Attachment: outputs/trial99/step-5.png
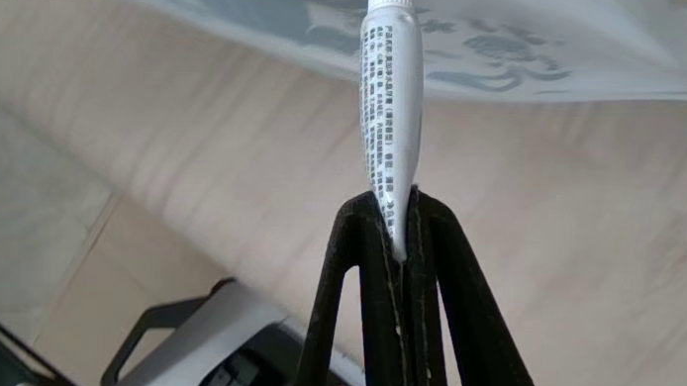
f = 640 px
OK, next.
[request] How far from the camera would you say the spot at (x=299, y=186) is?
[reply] Roughly 286 mm.
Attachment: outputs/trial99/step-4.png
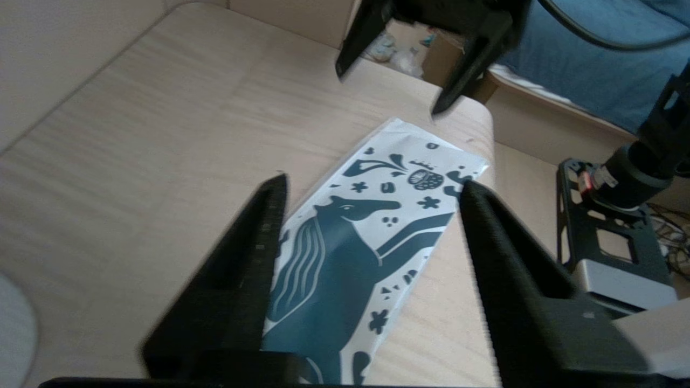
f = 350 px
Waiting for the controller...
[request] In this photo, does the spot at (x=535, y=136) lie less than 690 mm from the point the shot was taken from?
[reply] Nope.
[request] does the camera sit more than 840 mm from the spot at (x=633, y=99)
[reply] Yep.
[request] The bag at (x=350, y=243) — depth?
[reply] Roughly 250 mm.
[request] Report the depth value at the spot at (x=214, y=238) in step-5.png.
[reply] Roughly 298 mm.
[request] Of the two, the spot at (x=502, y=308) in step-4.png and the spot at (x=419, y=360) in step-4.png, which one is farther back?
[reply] The spot at (x=419, y=360) in step-4.png.
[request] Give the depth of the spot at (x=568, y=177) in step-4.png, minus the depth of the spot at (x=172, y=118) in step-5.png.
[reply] 295 mm.
